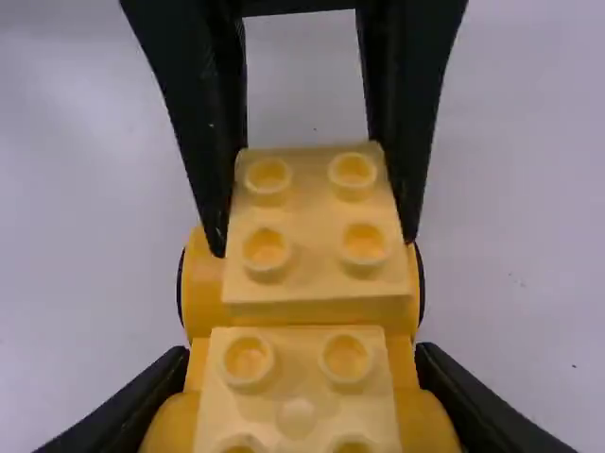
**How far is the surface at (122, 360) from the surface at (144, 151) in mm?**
92 mm.

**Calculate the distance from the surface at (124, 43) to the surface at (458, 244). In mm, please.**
218 mm.

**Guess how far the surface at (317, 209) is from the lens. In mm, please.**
72 mm.

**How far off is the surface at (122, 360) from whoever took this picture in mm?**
100 mm.

